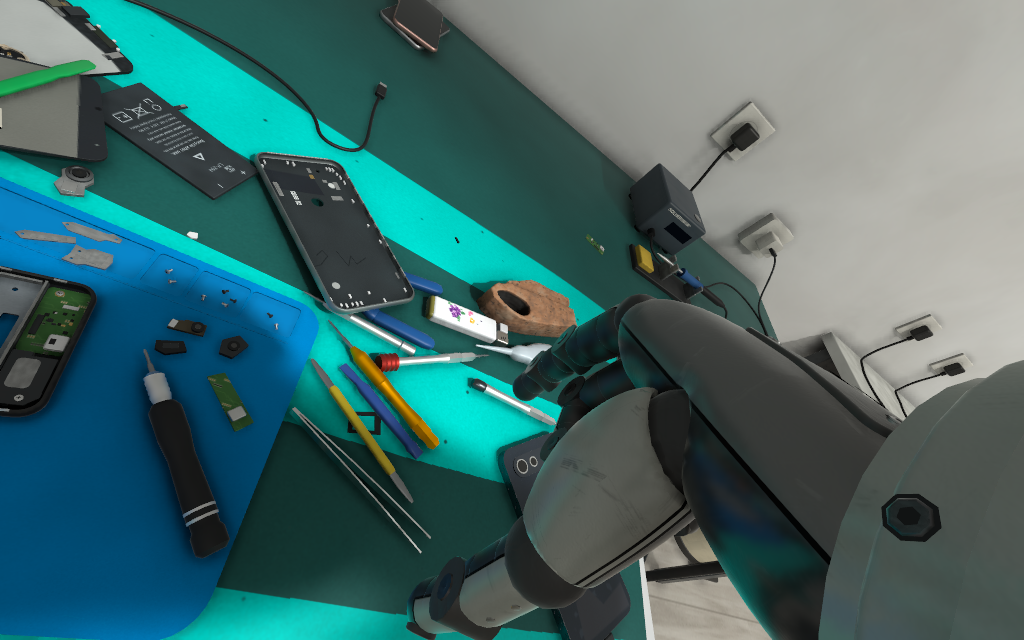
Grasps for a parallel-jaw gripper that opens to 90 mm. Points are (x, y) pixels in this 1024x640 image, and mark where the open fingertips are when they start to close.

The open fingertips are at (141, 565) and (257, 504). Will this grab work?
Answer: Yes

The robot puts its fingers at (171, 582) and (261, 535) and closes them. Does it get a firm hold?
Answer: No

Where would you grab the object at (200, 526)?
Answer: [[131, 465], [216, 436]]

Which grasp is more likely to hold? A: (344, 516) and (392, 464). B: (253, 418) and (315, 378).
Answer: A

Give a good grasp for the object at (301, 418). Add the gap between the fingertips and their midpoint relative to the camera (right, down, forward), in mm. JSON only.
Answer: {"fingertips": [[339, 496], [374, 460]], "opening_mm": 31, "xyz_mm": [-97, 100, 272]}

